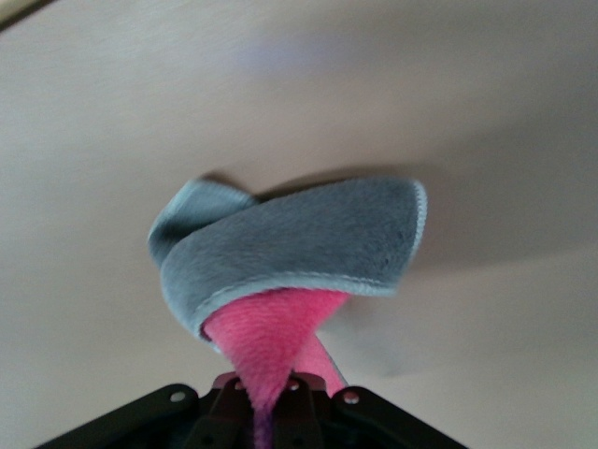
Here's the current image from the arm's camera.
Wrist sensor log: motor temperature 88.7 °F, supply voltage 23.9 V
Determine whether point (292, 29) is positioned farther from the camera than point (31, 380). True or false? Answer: False
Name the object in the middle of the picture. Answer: A grey and pink cloth.
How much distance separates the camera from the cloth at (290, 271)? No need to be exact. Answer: 15 cm
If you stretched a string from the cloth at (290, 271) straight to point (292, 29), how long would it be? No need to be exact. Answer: 10 cm
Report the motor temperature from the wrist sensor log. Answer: The motor temperature is 88.7 °F.
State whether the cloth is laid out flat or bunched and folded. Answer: Bunched and folded.
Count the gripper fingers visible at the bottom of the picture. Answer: There are two gripper fingers.
